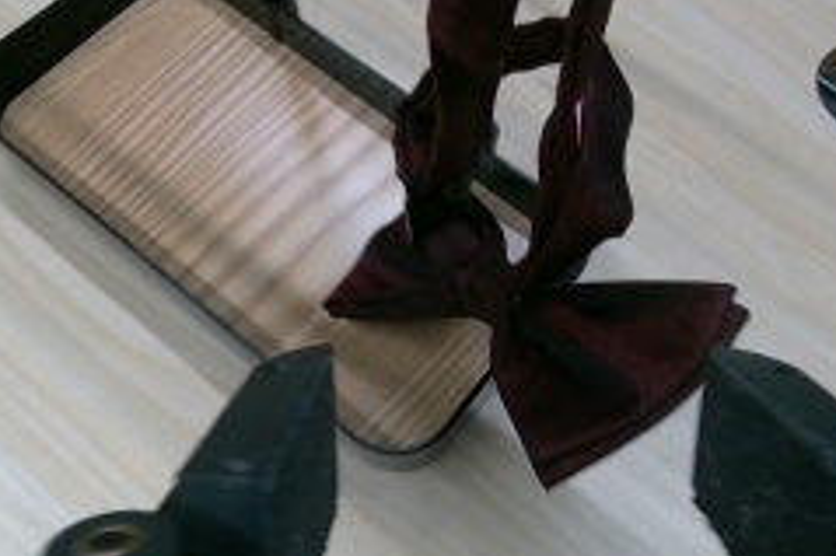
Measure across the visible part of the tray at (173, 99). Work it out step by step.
Actual size ~ 9.9 cm
Edge pixels: (179, 287), (365, 69)
Size in the image = sqrt((365 - 179)**2 + (287 - 69)**2) = 287 px
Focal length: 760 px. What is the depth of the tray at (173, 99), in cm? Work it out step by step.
Depth = focal length * actual size / size in the image = 760 * 9.9 / 287 = 26.2 cm
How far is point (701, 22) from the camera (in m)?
0.301
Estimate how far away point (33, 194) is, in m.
0.267
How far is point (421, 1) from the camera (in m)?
0.302
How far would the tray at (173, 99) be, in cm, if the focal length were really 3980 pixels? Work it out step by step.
Depth = focal length * actual size / size in the image = 3980 * 9.9 / 287 = 137.3 cm
